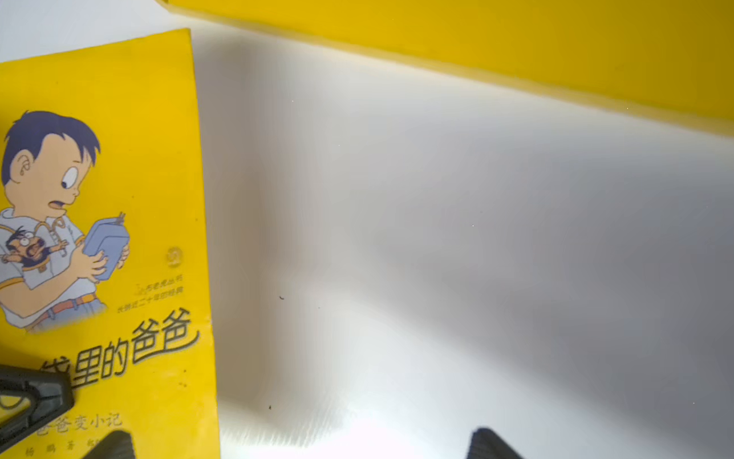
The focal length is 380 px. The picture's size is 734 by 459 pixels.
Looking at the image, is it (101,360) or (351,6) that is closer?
(101,360)

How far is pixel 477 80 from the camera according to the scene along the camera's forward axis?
0.669 feet

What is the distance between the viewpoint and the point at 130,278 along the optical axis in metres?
0.159

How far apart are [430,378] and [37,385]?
0.571 feet

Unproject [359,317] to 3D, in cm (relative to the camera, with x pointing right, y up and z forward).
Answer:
(-0.5, -4.2, 20.1)

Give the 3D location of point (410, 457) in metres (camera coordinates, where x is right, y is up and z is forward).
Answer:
(0.019, -0.098, 0.184)

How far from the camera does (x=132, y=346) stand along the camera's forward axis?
0.153m

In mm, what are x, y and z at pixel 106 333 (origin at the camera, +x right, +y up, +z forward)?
(-117, -43, 153)

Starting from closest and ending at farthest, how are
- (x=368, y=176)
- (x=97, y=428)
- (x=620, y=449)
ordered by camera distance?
(x=97, y=428), (x=620, y=449), (x=368, y=176)

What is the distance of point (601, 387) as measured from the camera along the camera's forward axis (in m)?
0.170

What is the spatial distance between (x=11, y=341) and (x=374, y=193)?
18.7 centimetres

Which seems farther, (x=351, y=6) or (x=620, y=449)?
(x=351, y=6)

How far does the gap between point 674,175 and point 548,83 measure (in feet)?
0.191

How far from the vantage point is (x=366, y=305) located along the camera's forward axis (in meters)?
0.201

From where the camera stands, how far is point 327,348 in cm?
20.4

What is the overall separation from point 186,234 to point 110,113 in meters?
0.074

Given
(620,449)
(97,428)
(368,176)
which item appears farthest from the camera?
(368,176)

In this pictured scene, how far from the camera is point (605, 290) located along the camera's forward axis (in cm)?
17.5

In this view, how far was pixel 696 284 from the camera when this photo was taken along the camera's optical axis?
0.553 ft

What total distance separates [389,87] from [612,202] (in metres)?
0.113

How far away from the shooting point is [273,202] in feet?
0.742

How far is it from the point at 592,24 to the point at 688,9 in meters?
0.031

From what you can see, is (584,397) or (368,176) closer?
(584,397)
